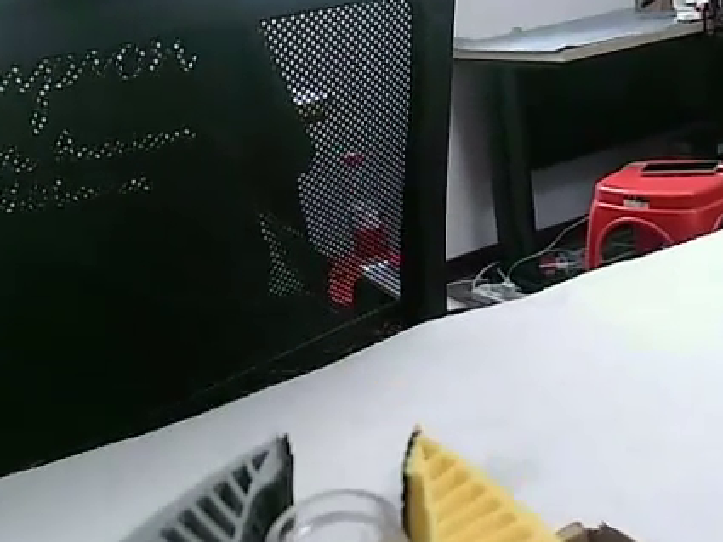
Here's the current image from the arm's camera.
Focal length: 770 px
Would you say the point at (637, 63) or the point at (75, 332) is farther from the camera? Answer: point at (637, 63)
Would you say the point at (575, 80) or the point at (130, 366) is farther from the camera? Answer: point at (575, 80)
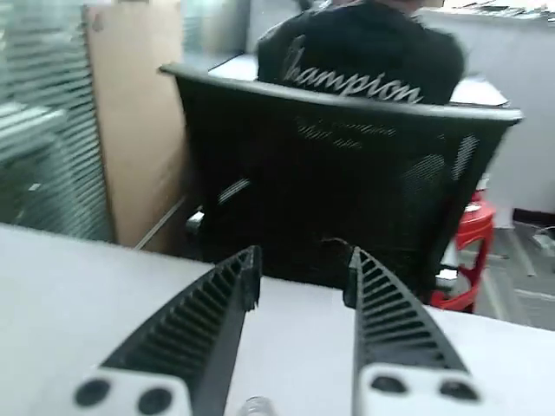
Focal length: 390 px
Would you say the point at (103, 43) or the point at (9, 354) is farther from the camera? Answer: point at (103, 43)
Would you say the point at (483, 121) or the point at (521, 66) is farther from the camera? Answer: point at (521, 66)
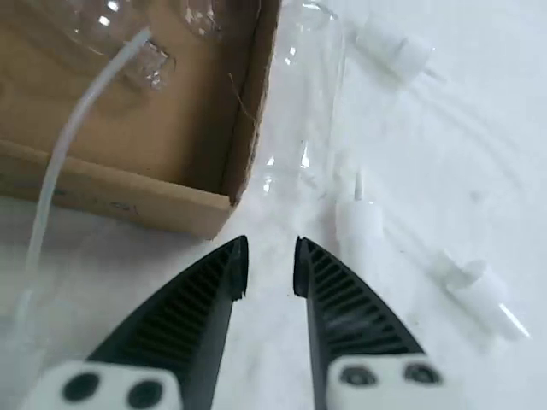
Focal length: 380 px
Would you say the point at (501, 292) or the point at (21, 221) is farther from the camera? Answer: point at (501, 292)
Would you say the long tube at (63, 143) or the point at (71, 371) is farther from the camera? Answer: long tube at (63, 143)
